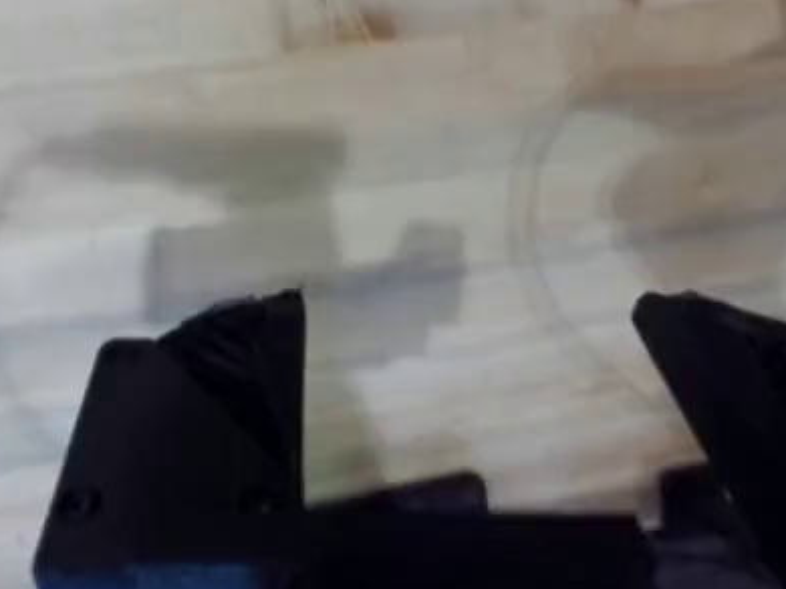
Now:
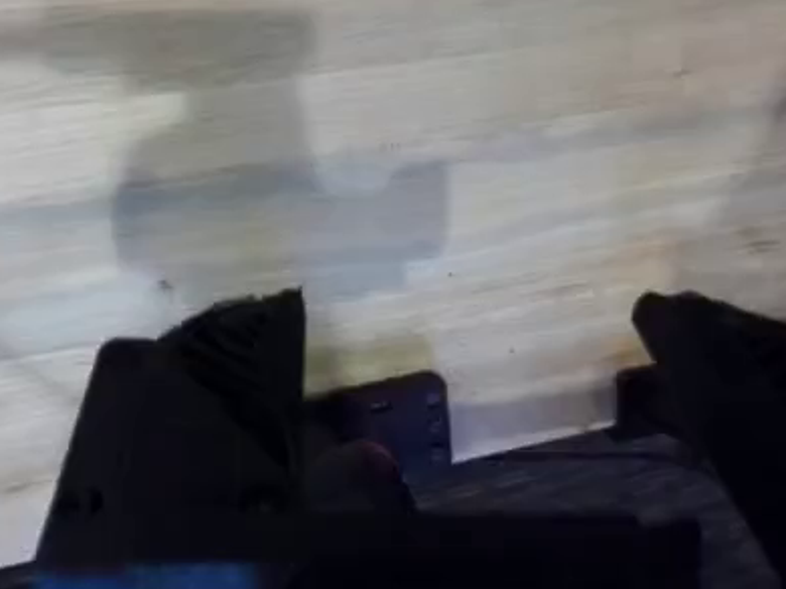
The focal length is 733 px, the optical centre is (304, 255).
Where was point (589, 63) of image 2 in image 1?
[609, 175]
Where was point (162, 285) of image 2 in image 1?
hidden
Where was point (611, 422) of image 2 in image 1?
[657, 523]
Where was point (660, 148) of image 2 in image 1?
[685, 253]
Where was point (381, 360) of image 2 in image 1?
[418, 462]
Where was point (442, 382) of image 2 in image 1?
[480, 478]
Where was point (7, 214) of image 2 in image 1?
[65, 325]
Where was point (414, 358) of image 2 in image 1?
[452, 456]
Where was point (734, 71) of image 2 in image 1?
[754, 178]
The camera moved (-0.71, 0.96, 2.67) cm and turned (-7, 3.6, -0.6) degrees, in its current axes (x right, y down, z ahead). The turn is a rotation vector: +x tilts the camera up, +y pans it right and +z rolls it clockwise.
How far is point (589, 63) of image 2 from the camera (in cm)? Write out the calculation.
In image 1: (609, 175)
Lens distortion: small
Without the rotation = (609, 175) rotated by (7, -3.6, 0.6) degrees = (563, 89)
Shift in x = 563 - 589 = -26 px
Pixels from centre = 563 - 304 = 259 px
Depth = (focal length · move right - pixels from centre · move ahead) / shift = (733 · (-0.71) - 259 · 2.67) / (-26) = (-520.43 - 691.53) / (-26) = -1211.96 / (-26) = 46.6 cm
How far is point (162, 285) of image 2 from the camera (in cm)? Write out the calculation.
In image 1: hidden, so can't triangulate
Depth ≈ 43.3 cm
